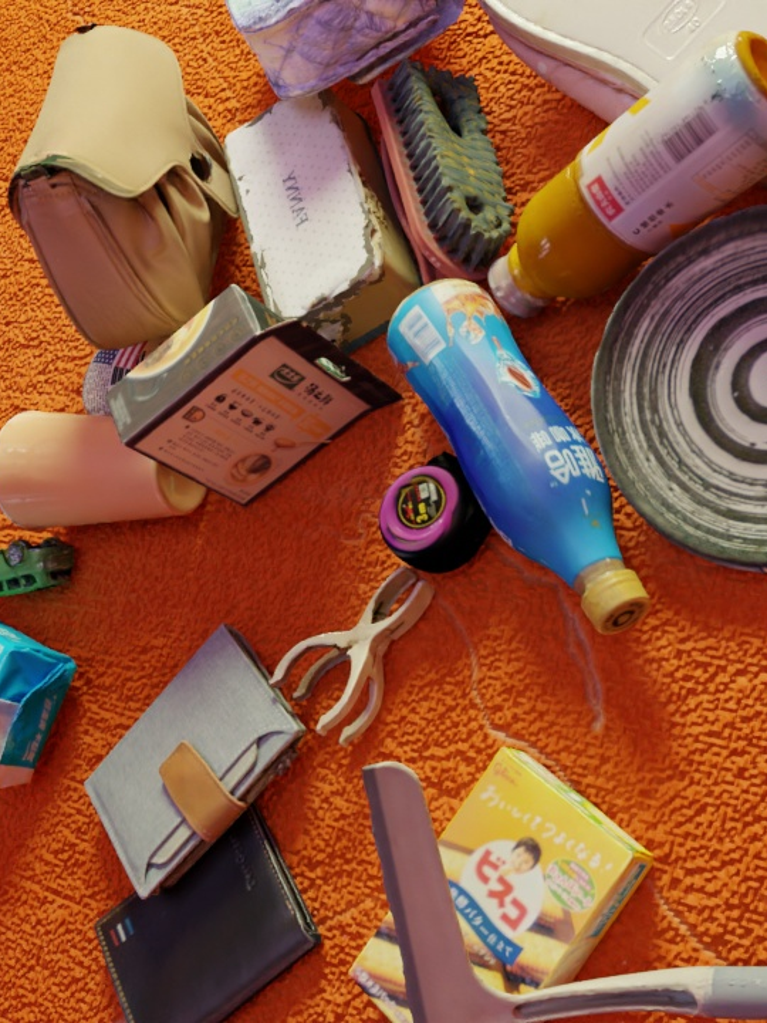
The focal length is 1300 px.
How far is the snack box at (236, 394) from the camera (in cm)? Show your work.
Edge pixels: (109, 405), (398, 394)
Actual span ~ 16.7 cm
Apparent span = sqrt((398 - 109)**2 + (405 - 394)**2) = 289 px
Distance = focal length * actual span / apparent span = 1300 * 16.7 / 289 = 75.1 cm
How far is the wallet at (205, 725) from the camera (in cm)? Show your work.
Edge pixels: (268, 675), (113, 848)
Actual span ~ 13.1 cm
Apparent span = sqrt((268 - 113)**2 + (848 - 675)**2) = 232 px
Distance = focal length * actual span / apparent span = 1300 * 13.1 / 232 = 73.4 cm
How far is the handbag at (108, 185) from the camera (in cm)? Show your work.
Edge pixels: (120, 26), (120, 348)
Actual span ~ 20.2 cm
Apparent span = 348 - 26 = 322 px
Distance = focal length * actual span / apparent span = 1300 * 20.2 / 322 = 81.6 cm
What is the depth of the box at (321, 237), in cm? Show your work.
Edge pixels: (274, 103), (360, 346)
Actual span ~ 16.1 cm
Apparent span = sqrt((360 - 274)**2 + (346 - 103)**2) = 258 px
Distance = focal length * actual span / apparent span = 1300 * 16.1 / 258 = 81.1 cm
